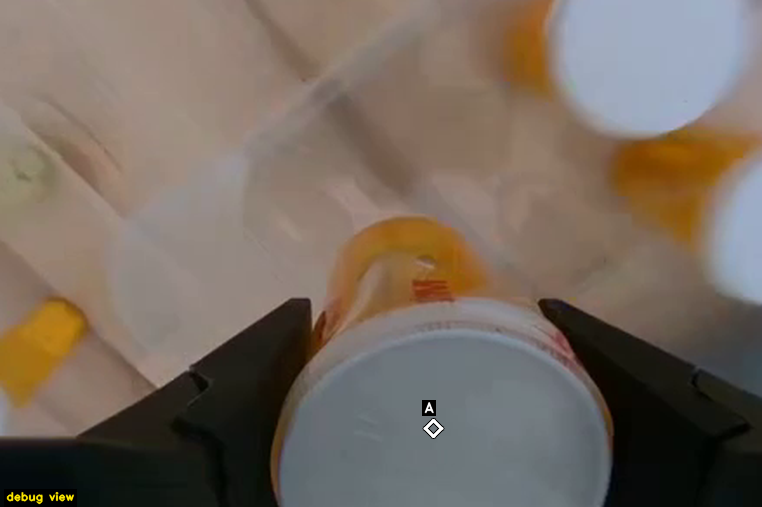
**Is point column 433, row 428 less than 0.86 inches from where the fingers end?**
nope

